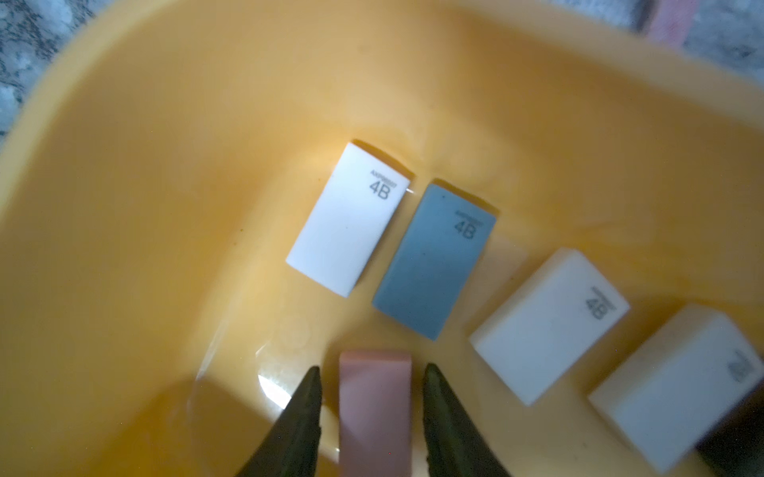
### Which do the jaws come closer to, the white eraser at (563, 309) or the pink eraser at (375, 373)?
the pink eraser

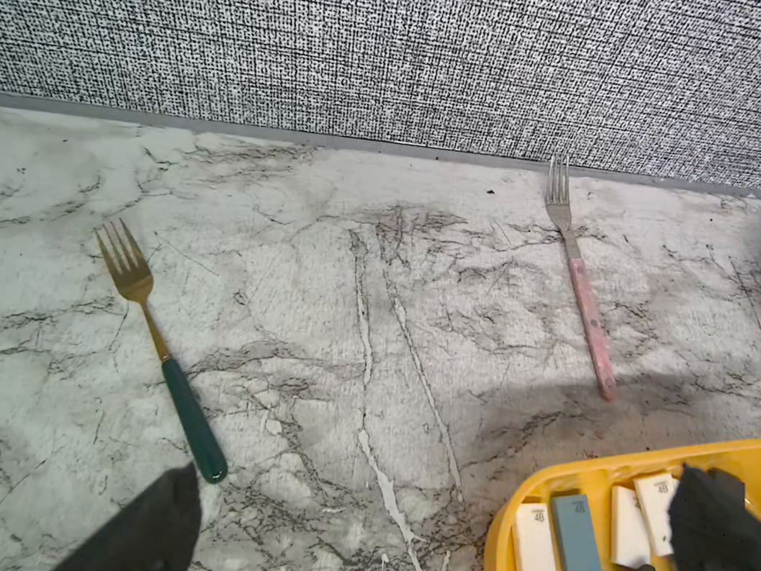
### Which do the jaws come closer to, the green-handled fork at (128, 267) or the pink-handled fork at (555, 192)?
the green-handled fork

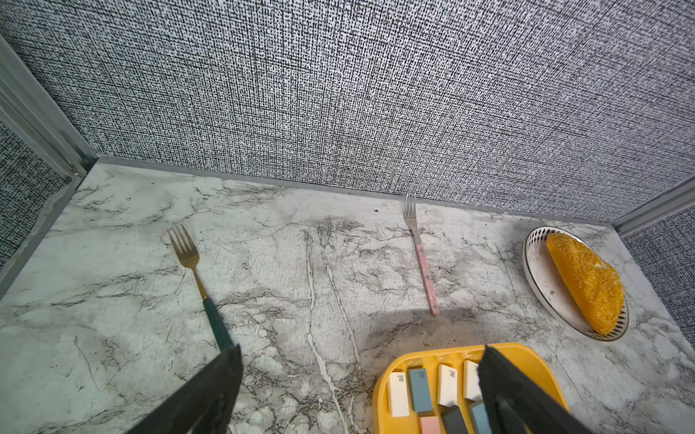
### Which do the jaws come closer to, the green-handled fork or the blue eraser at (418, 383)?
the blue eraser

